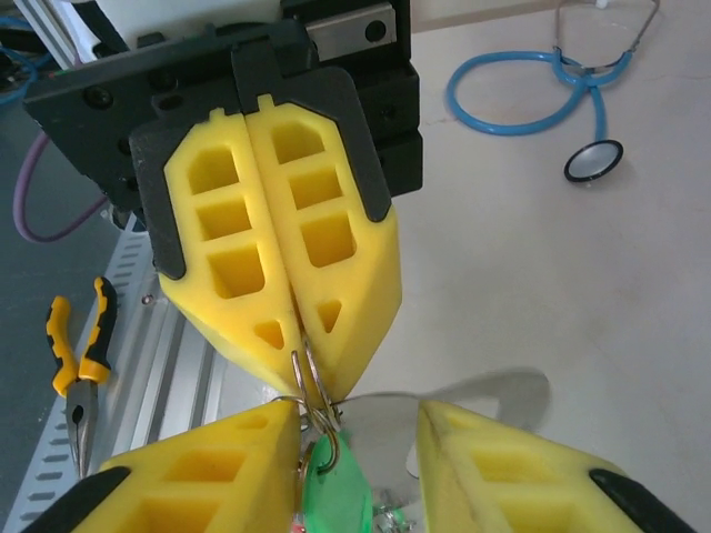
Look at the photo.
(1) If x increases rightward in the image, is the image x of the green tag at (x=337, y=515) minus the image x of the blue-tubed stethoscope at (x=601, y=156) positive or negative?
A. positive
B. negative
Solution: B.
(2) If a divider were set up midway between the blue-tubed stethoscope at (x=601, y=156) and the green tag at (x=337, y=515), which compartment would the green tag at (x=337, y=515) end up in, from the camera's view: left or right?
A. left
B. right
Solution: A.
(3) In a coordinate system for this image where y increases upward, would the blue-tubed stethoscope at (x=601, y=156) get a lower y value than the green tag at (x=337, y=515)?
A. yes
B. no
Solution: B.
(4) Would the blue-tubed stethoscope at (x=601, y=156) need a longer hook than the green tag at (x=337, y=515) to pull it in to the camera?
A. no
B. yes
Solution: B.
